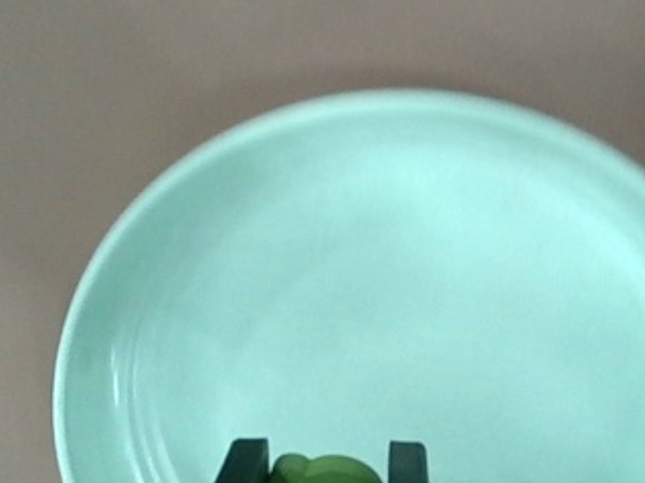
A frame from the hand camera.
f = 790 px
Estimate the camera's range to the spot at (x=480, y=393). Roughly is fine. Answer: 230 millimetres
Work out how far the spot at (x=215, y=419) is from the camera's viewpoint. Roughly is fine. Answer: 246 millimetres
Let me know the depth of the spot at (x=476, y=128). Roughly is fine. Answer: 201 millimetres
